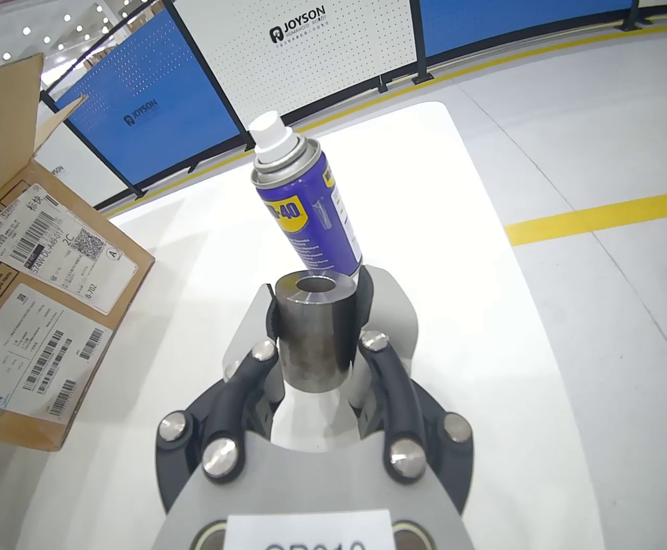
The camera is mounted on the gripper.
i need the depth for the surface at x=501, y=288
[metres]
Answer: approximately 0.14 m
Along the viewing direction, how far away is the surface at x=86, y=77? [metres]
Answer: approximately 1.81 m
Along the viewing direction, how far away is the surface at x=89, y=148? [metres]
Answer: approximately 2.31 m
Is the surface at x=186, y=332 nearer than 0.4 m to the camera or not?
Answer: yes
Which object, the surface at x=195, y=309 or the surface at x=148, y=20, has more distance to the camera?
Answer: the surface at x=148, y=20
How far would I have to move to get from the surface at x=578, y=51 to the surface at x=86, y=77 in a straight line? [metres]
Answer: approximately 3.51 m
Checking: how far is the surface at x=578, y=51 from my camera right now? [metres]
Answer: approximately 1.27 m
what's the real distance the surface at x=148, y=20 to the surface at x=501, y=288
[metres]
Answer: approximately 2.69 m
